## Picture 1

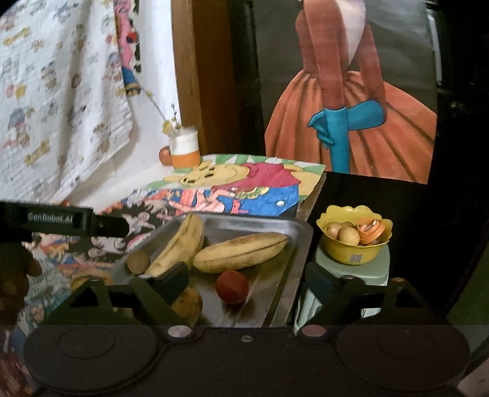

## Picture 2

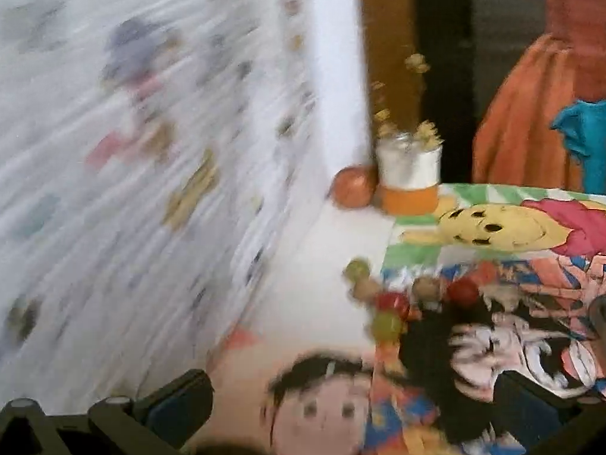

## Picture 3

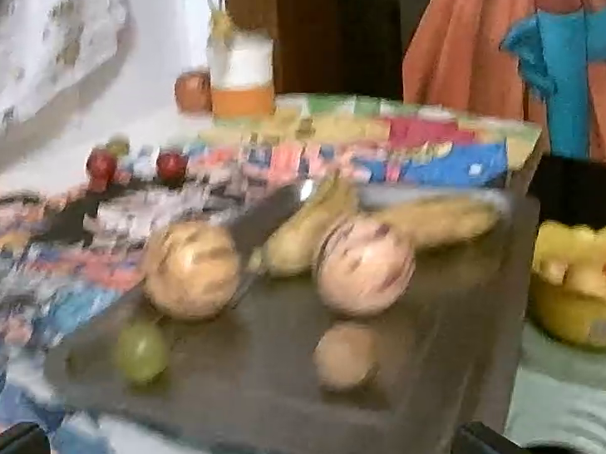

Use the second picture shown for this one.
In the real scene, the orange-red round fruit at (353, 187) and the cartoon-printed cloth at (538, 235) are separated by 26 cm, point to point.
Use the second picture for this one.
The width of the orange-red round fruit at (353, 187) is 6 cm.
